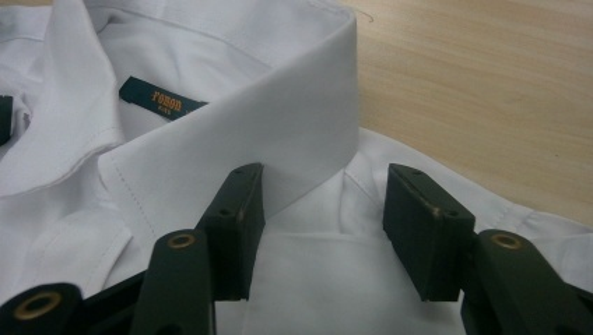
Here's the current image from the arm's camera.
Input: Which of the two, point (302, 119) or point (31, 56), is further from the camera?
Output: Of point (302, 119) and point (31, 56), the more distant from the viewpoint is point (31, 56).
Input: Give the pixel coordinates of a label.
Output: (160, 99)
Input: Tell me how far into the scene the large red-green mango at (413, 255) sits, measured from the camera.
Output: I can't find the large red-green mango in this picture.
Input: Locate the collar and estimate the distance from the camera (meters).
Output: (280, 131), 0.094 metres
